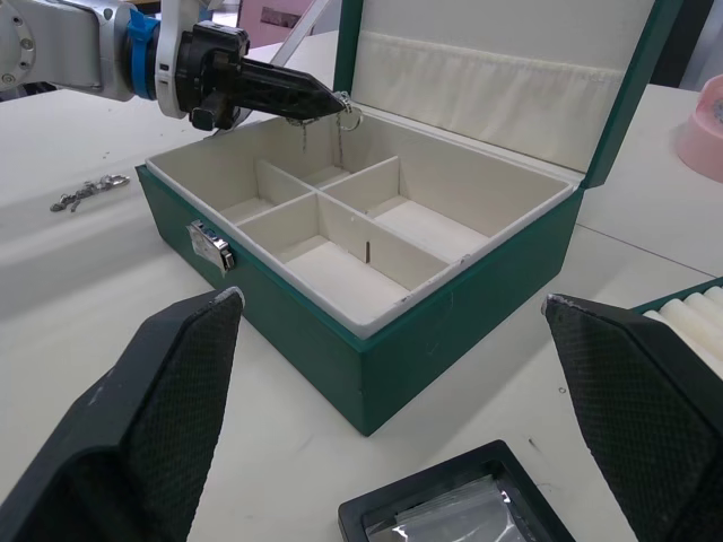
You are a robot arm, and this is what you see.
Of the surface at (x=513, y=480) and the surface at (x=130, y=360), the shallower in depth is the surface at (x=130, y=360).
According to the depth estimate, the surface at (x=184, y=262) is 11.8 inches from the camera.
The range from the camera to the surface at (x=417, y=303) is 7.0 inches.
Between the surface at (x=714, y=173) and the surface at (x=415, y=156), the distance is 10.3 inches.
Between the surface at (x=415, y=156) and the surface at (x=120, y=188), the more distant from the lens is the surface at (x=120, y=188).
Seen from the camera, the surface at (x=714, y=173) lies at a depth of 14.5 inches.
